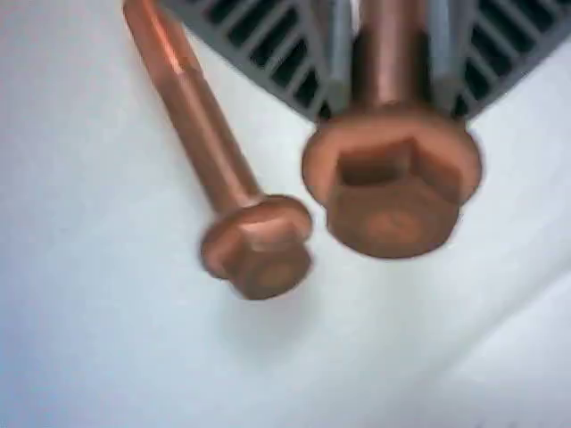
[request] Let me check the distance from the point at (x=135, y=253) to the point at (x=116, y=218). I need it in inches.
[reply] 0.7 in
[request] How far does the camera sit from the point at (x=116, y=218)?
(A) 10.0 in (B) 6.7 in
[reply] B
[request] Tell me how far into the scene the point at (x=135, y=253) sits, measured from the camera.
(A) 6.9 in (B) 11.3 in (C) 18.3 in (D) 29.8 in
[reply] A
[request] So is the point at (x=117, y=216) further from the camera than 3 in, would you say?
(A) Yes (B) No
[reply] A
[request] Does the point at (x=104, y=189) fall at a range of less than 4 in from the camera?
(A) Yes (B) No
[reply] B
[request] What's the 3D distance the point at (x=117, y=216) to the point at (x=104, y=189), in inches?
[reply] 0.5 in
